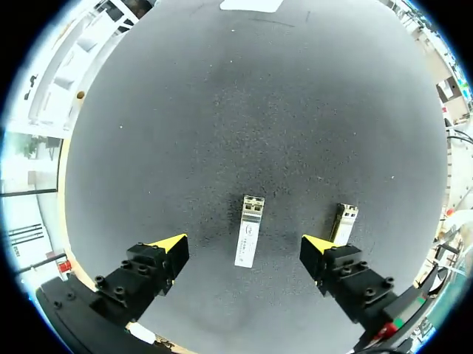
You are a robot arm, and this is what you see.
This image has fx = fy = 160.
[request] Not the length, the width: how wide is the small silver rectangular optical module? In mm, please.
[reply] About 14 millimetres.
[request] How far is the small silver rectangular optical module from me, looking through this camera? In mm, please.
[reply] About 108 millimetres.
